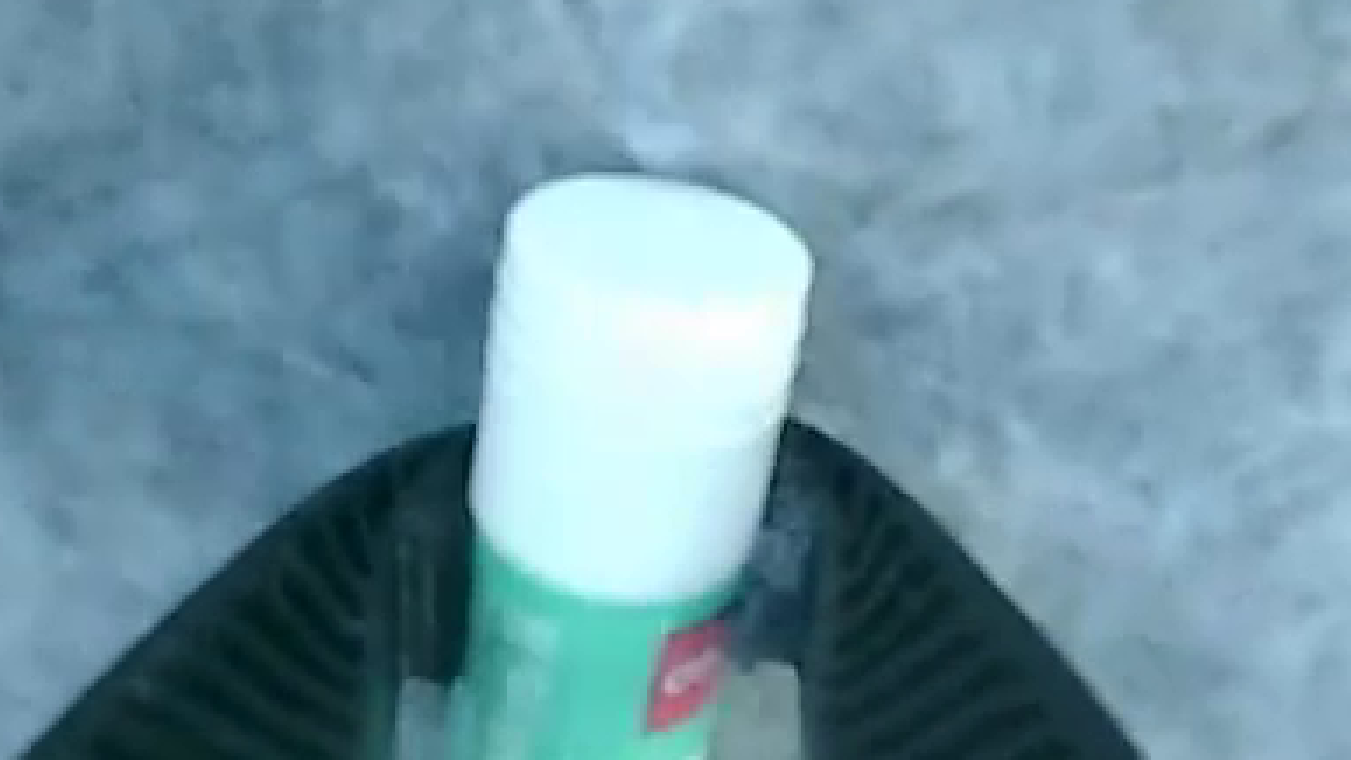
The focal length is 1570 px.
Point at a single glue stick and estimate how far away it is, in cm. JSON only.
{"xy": [638, 330], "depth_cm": 9.5}
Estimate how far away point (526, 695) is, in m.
0.110
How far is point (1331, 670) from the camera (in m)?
0.136
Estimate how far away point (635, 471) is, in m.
0.100
